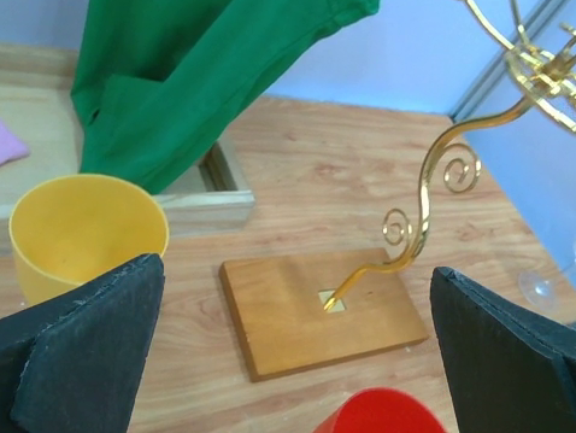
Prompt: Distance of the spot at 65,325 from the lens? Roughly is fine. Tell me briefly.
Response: Roughly 9 cm from the viewpoint.

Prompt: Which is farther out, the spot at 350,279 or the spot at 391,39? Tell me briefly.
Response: The spot at 391,39 is the more distant one.

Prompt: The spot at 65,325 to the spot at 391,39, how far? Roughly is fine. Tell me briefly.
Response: 75 cm

